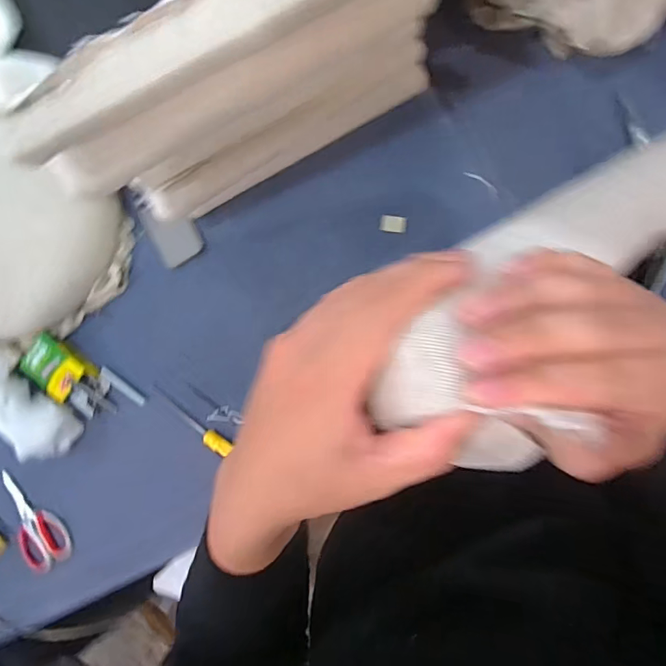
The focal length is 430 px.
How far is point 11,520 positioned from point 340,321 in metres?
0.98

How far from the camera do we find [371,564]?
34.4cm

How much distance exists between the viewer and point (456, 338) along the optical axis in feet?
0.59

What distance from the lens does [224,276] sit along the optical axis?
0.80 meters

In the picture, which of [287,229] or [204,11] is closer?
[204,11]

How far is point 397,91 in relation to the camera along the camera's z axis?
0.65 meters

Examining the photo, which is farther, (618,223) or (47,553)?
(47,553)

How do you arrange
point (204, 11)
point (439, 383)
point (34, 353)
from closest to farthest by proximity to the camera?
point (439, 383) → point (204, 11) → point (34, 353)

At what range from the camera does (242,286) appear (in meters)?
0.81

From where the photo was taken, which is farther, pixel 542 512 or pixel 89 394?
pixel 89 394

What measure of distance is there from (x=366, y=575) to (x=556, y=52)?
2.519 feet

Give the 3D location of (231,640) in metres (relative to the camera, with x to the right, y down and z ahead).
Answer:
(-0.074, 0.224, 0.317)

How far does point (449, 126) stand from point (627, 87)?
278 mm

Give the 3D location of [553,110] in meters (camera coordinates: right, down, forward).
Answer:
(0.350, -0.354, 0.689)

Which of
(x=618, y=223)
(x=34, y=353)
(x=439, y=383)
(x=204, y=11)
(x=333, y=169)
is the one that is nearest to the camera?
(x=439, y=383)

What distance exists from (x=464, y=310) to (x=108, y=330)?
2.578 feet

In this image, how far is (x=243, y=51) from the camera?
384 mm

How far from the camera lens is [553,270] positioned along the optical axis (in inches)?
7.37

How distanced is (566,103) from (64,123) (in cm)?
70.1

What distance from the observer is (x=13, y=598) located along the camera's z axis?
33.05 inches

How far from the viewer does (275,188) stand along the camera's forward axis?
733mm

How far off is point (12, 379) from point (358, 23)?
813 mm

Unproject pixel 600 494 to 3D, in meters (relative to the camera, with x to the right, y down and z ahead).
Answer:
(0.182, 0.110, 0.296)
